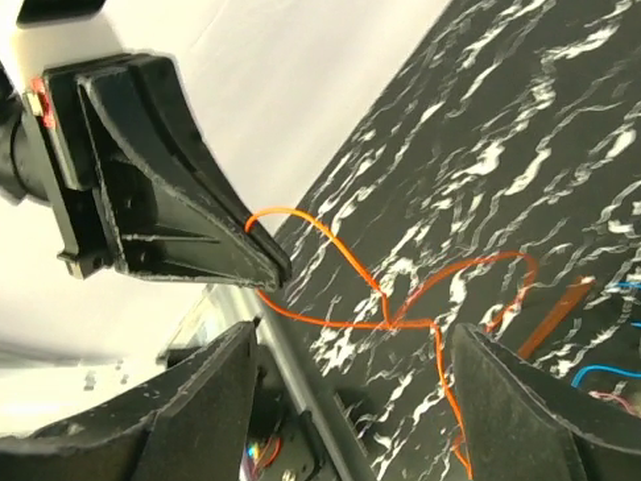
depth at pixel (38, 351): 819 mm
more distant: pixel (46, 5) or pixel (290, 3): pixel (290, 3)
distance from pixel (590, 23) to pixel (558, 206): 198 mm
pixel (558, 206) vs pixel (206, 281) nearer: pixel (206, 281)
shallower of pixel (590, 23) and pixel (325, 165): pixel (590, 23)
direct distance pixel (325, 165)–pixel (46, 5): 530 mm
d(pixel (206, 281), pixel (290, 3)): 524 mm
